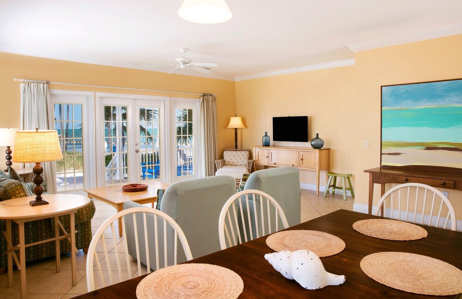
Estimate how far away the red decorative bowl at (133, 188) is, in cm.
437.1
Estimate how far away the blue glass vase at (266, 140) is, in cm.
737.9
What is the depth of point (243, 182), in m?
3.639
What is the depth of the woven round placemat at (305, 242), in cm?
157.5
